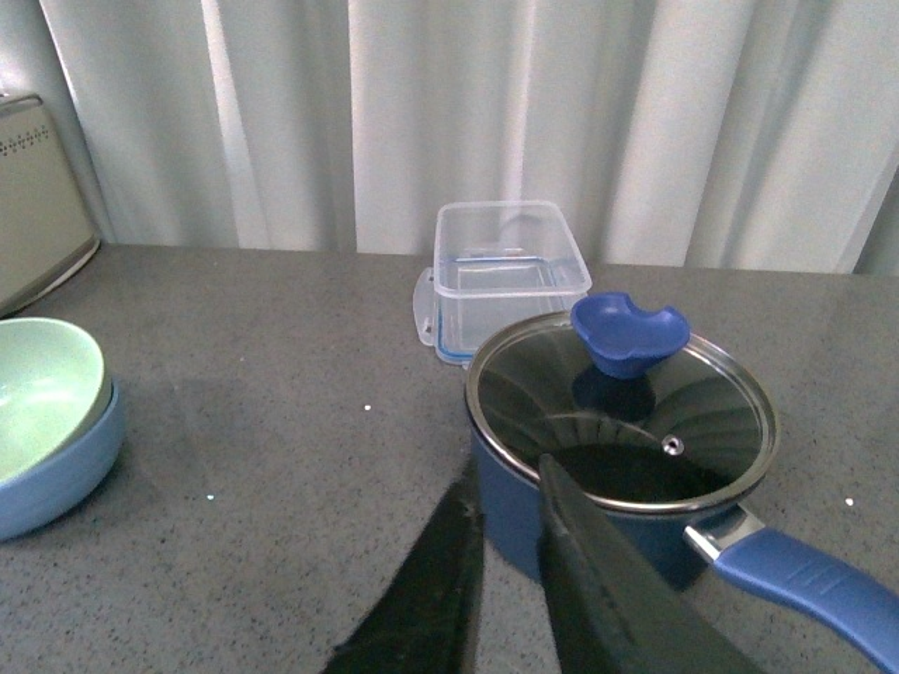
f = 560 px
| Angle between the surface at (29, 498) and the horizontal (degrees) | 76 |
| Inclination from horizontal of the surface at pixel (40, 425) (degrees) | 30 |
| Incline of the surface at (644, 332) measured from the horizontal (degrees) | 11 |
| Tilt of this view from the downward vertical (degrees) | 58 |
